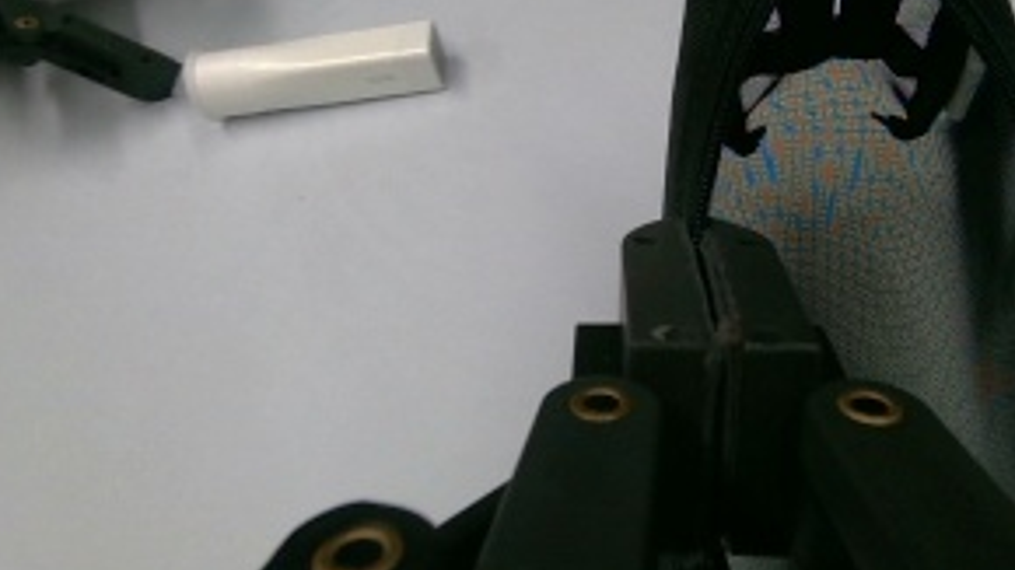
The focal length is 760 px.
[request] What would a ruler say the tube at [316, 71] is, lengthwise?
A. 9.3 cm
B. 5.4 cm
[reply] A
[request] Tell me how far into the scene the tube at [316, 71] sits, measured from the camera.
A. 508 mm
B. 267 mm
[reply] B
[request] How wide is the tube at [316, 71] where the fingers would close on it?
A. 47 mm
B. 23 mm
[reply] B
